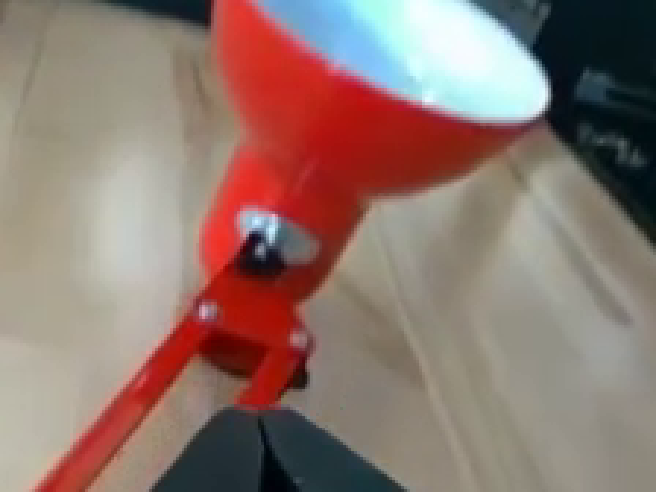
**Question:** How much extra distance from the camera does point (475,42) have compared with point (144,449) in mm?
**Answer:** 70

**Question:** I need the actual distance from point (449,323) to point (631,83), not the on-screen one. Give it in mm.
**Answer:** 537

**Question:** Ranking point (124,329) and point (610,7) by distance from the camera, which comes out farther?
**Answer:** point (610,7)

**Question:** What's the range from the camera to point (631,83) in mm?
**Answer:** 908

